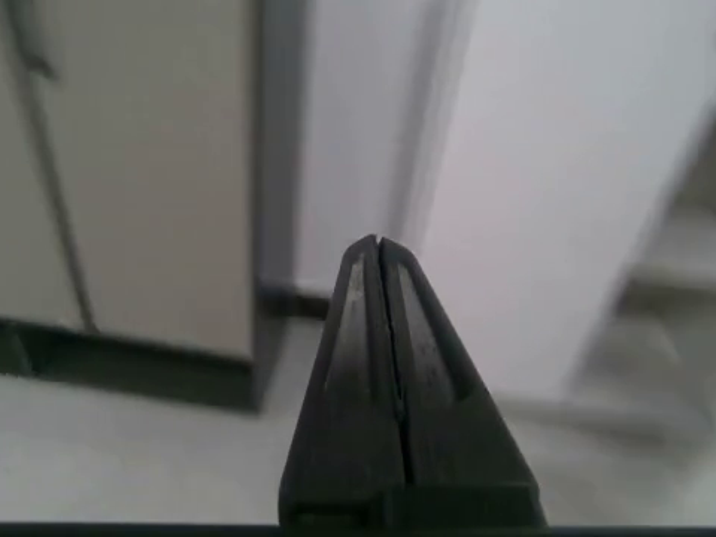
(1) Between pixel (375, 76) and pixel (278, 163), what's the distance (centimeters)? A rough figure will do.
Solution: 25
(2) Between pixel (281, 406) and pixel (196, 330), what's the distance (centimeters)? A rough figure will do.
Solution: 24
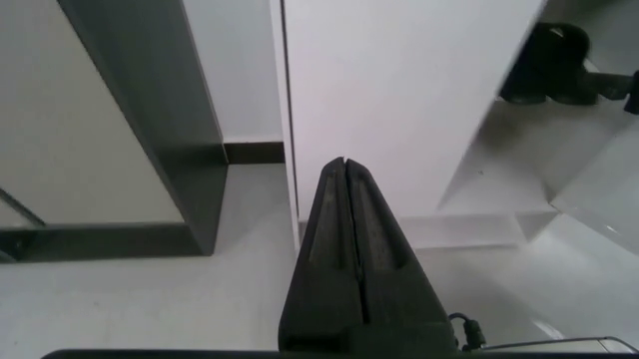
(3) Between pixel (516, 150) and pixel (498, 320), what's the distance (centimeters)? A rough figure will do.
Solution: 39
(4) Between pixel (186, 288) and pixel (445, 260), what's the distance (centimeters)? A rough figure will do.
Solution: 60
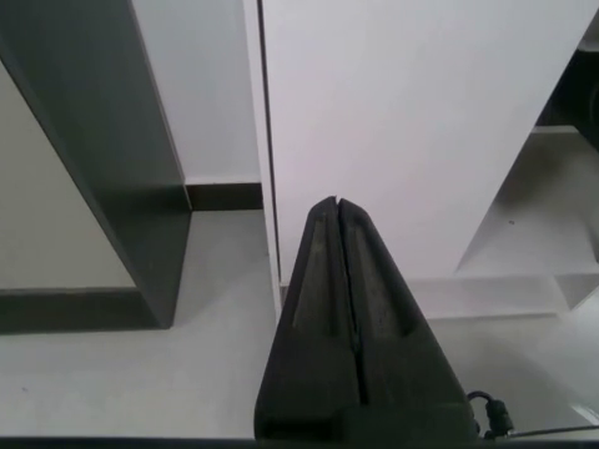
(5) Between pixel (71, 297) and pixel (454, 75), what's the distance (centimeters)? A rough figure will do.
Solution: 69
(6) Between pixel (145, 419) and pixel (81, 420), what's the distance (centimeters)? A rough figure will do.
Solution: 11
